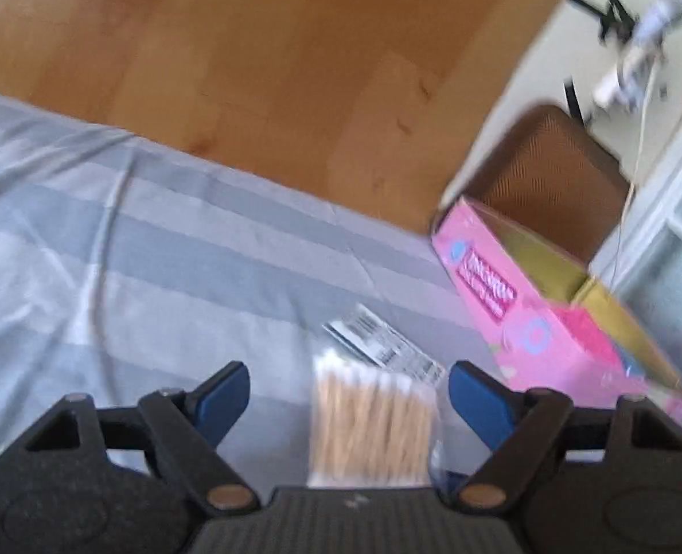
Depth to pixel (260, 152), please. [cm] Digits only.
46.8

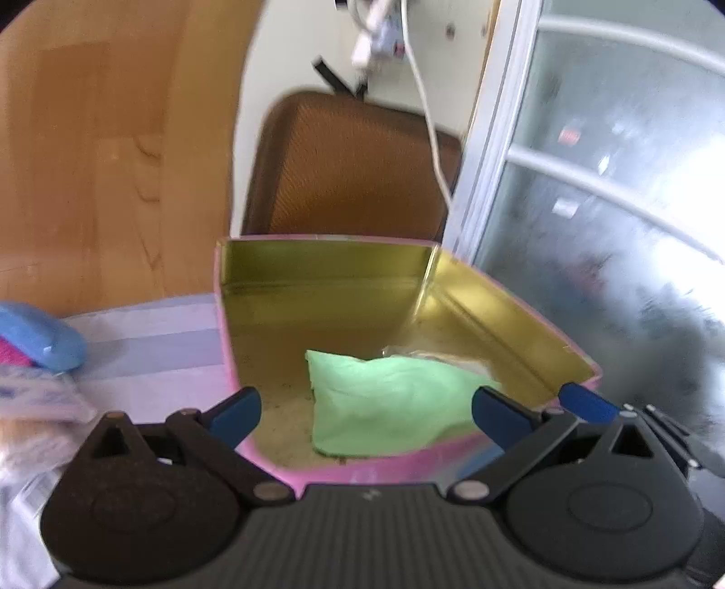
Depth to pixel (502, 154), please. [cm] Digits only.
50.3

